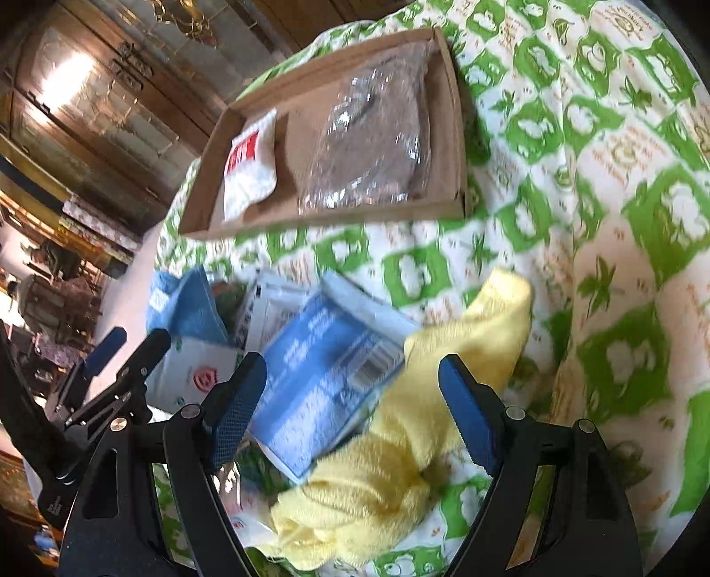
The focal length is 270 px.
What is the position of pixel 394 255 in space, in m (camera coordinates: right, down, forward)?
(0.027, -0.023, 0.176)

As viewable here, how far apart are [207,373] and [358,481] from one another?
0.143 meters

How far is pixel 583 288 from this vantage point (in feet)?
0.300

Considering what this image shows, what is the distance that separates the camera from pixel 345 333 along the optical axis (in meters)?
0.152

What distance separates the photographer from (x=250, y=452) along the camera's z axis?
0.172 metres

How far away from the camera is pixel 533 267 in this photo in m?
0.134

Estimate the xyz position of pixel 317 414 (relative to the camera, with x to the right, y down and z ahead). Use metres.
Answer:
(-0.019, 0.069, 0.142)

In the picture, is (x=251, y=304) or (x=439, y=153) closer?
(x=439, y=153)

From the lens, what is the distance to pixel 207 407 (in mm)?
72

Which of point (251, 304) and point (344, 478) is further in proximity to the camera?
point (251, 304)

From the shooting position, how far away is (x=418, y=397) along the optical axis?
128 mm

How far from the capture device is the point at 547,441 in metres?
0.056

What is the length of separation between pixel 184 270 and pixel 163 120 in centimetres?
130.0

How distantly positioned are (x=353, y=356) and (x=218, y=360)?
0.114m

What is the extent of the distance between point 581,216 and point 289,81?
0.325 meters

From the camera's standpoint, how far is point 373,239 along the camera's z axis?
0.188 meters
